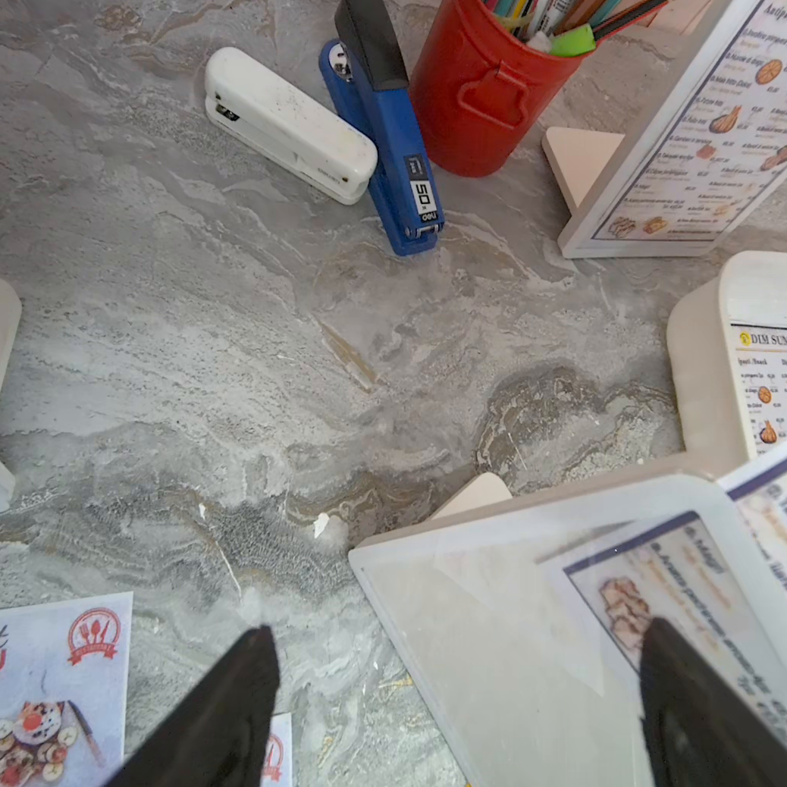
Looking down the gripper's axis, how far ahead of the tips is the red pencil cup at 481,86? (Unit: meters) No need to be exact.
The red pencil cup at 481,86: 0.27 m.

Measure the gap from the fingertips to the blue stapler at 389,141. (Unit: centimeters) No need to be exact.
About 28 cm straight-line.

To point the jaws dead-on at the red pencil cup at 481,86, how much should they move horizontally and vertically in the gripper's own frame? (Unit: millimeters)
The in-plane displacement from the gripper axis to the red pencil cup at 481,86 amounts to 15 mm right and 84 mm up.

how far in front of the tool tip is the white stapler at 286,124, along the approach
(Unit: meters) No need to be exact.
0.25 m ahead.

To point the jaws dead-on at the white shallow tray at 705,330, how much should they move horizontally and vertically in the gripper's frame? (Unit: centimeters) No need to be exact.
Move the gripper 18 cm right and 6 cm down.

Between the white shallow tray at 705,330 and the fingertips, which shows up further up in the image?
In the image, the white shallow tray at 705,330 appears further up.

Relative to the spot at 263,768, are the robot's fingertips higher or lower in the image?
In the image, the robot's fingertips appear higher than the spot at 263,768.

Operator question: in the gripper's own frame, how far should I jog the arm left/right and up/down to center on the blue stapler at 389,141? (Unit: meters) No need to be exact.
In the gripper's own frame, pointing the fingers straight at the blue stapler at 389,141 calls for a shift of 0.04 m left and 0.06 m up.

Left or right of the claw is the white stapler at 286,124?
Hmm, left.

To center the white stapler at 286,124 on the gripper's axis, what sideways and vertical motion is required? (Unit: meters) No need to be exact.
Aligning the claw with the white stapler at 286,124 in the gripper frame takes 0.10 m left and 0.07 m up.

